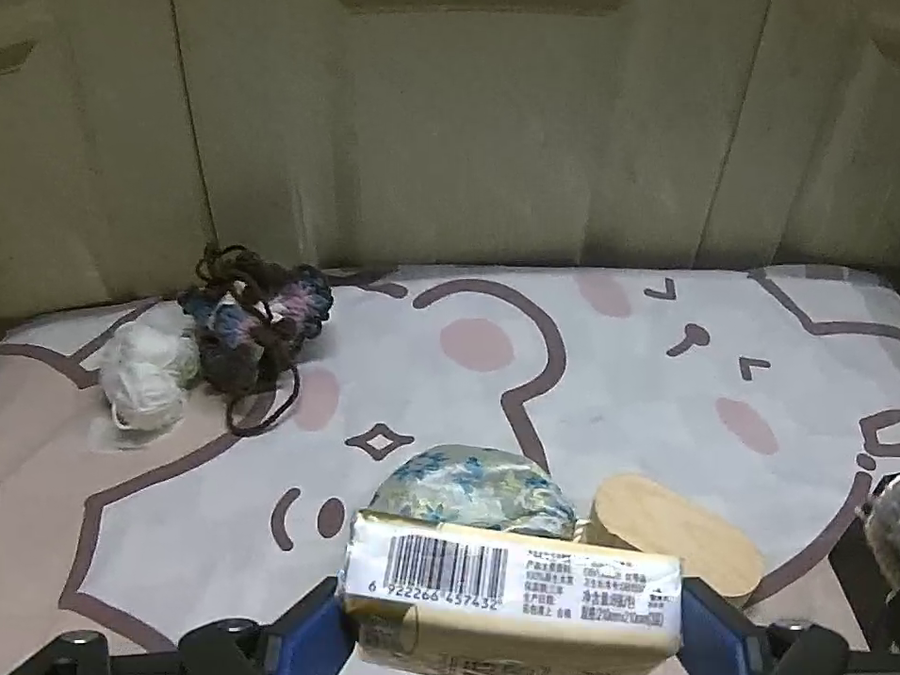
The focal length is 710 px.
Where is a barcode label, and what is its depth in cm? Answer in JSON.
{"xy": [507, 608], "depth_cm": 13.8}
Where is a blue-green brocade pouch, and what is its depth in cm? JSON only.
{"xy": [474, 495], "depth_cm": 33.1}
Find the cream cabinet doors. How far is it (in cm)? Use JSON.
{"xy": [479, 99], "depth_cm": 39.2}
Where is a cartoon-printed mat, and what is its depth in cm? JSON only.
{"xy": [611, 382], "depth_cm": 43.1}
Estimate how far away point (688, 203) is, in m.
0.477
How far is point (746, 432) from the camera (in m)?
0.416
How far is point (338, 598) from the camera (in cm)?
13.8
